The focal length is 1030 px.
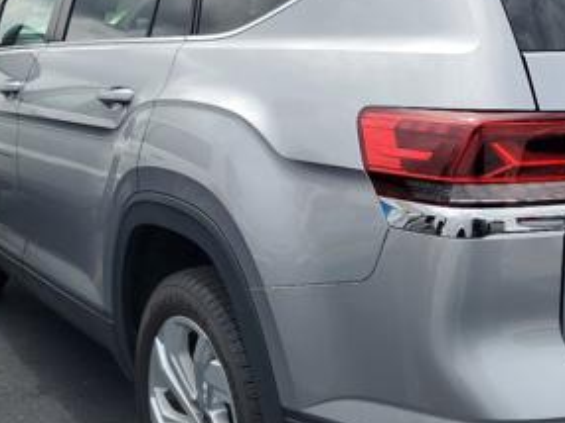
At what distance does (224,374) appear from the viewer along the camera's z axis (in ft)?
8.10

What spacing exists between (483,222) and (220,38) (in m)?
1.05

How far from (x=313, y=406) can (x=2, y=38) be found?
2781 mm

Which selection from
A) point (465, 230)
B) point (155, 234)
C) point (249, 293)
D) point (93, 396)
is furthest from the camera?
point (93, 396)

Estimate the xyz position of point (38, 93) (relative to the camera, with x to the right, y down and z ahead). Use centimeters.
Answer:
(-81, -39, 362)

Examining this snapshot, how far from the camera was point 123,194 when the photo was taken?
2.87 m

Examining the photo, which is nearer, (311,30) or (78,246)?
(311,30)

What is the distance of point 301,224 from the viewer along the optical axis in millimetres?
2072

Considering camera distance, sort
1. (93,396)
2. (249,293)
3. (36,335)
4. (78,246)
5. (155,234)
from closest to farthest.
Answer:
1. (249,293)
2. (155,234)
3. (78,246)
4. (93,396)
5. (36,335)

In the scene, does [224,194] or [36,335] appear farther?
[36,335]

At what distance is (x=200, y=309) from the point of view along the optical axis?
8.13 ft

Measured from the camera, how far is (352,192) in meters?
1.96

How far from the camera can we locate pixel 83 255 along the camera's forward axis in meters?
3.29

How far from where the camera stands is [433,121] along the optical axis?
6.04 feet

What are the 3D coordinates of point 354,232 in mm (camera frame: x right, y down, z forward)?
(136, 39, 1951)

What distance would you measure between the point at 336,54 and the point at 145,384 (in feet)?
3.96

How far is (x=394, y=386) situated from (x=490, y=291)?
28 centimetres

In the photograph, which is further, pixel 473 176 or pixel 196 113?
pixel 196 113

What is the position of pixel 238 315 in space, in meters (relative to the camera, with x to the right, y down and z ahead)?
(-0.10, 0.23, 2.29)

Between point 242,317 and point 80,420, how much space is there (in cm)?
174

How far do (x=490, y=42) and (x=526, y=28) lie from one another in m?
0.08

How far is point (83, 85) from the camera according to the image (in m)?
3.24

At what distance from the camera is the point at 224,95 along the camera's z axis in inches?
95.0
